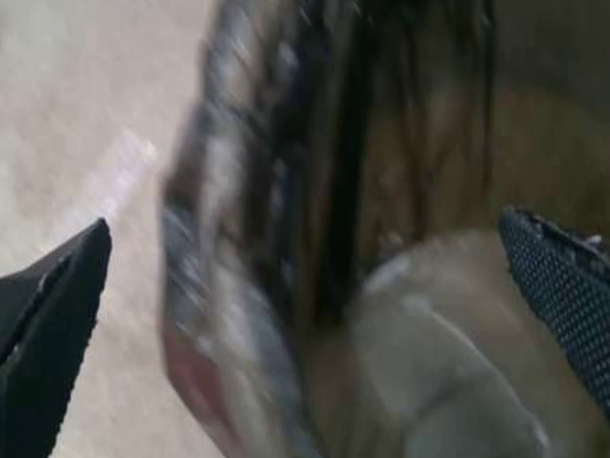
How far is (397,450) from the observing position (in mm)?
357

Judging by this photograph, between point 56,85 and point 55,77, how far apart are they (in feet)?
0.03

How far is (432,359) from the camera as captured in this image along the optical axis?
1.250ft

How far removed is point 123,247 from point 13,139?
0.547ft

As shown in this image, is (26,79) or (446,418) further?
(26,79)

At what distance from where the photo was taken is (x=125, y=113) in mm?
470

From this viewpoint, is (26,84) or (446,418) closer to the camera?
(446,418)

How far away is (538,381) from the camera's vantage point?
14.74 inches

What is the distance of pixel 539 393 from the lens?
1.221 feet

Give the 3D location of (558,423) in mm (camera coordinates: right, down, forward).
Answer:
(188, 109, 365)

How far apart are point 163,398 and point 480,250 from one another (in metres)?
0.28

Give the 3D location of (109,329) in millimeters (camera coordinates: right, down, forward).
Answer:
(-169, 65, 381)

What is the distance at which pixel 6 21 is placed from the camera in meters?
0.52

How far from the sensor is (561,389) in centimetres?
37.0

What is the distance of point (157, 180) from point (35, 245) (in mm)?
122

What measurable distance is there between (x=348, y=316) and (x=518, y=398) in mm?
137

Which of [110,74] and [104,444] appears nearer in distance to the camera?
[104,444]

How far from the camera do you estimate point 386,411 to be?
0.36 metres

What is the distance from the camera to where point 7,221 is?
0.42 meters

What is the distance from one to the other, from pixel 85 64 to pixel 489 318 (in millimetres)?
456

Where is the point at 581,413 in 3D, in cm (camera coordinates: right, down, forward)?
(20.4, 10.3, 36.4)
